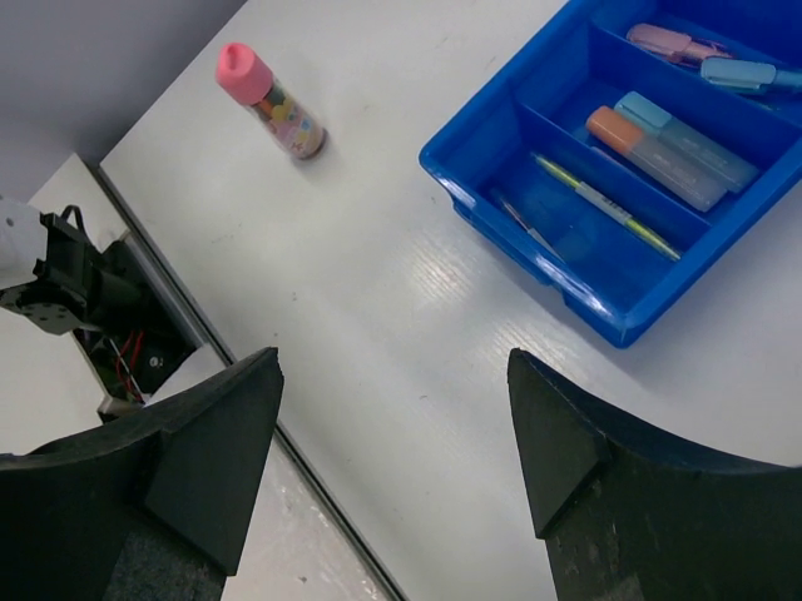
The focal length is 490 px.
The approach depth from the fingertips to the yellow pen located at x=594, y=197 is about 8.8 inches.
Only counting the approach direction, the blue tray located at x=578, y=68 is forward of the fingertip plane by 12.8 inches.
